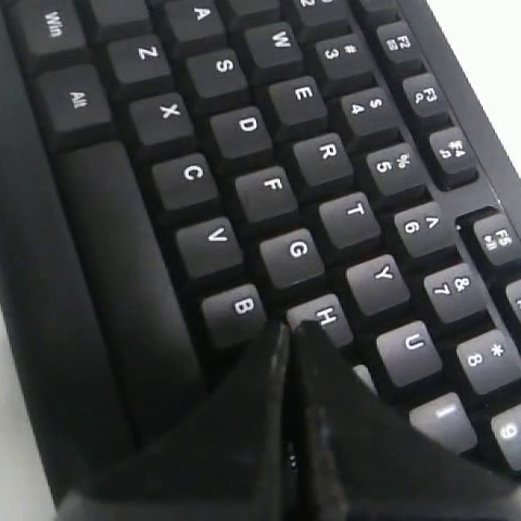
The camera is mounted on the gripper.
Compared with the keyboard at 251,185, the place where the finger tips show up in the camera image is lower.
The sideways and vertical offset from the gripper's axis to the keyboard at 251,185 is 9 millimeters left and 37 millimeters up.
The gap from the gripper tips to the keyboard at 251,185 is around 54 millimeters.
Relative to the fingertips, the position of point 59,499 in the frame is lower.
